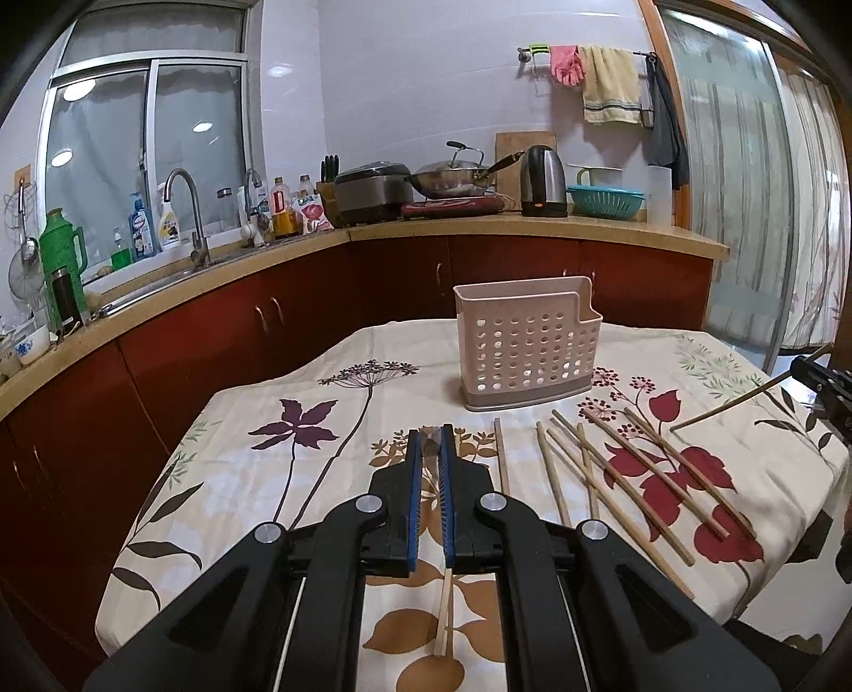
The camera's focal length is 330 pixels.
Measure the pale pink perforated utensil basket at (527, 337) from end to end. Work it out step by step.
Physical span ≈ 16.1 cm
Edges: (526, 280), (536, 403)
Span in the image = √((536 − 526)² + (403 − 280)²) = 123 px
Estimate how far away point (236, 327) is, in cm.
70.6
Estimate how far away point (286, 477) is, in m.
0.326
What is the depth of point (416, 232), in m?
0.914
